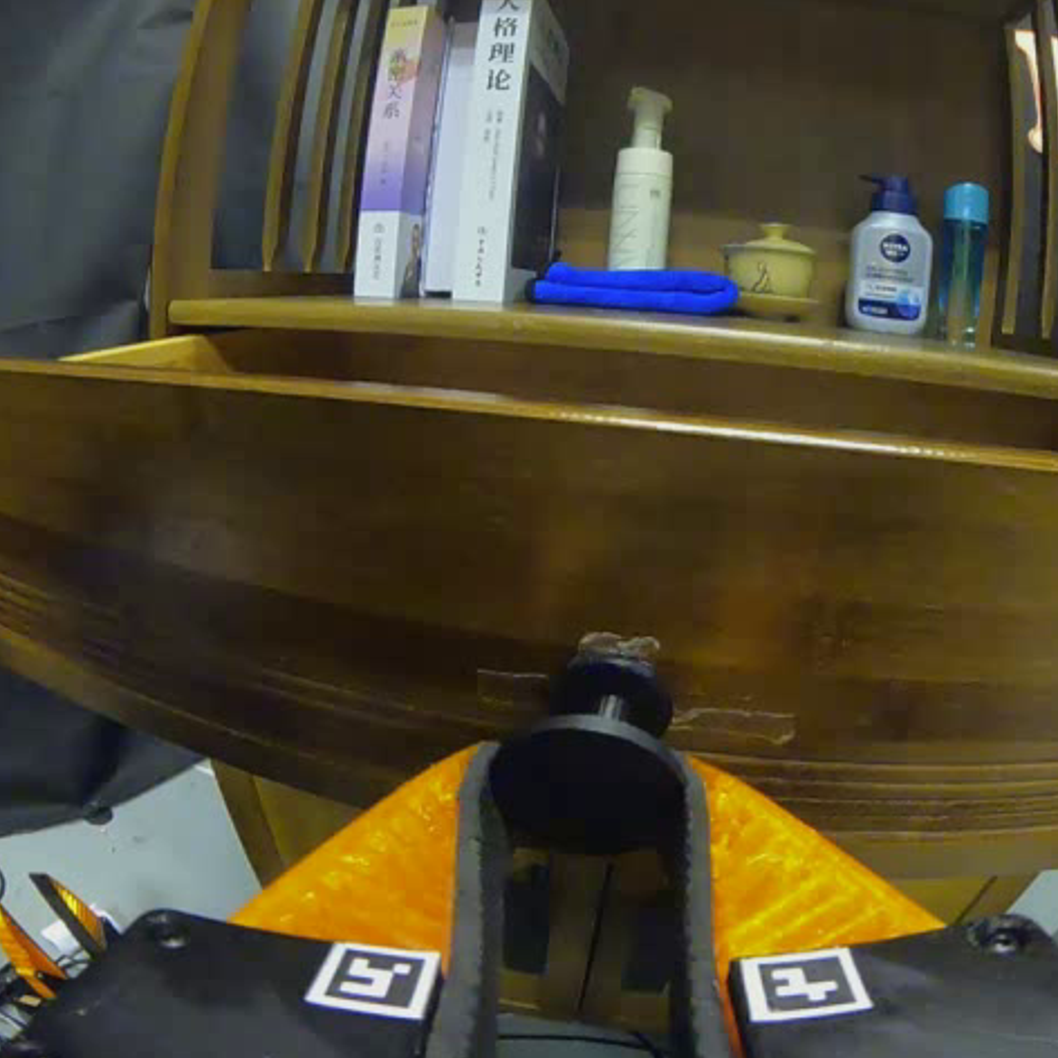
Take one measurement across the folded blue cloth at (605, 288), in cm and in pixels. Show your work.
Real size ≈ 13.7 cm
Edge pixels: (534, 285), (738, 295)
Size in the image = √((738 - 534)² + (295 - 285)²) = 204 px
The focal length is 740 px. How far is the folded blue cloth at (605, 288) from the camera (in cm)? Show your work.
Distance from the camera = focal length × real size / size in the image = 740 × 13.7 / 204 = 49.7 cm
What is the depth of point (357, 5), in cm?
42.2
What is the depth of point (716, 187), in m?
0.605
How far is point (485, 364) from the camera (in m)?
0.328
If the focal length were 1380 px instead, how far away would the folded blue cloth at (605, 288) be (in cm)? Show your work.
Distance from the camera = focal length × real size / size in the image = 1380 × 13.7 / 204 = 92.7 cm
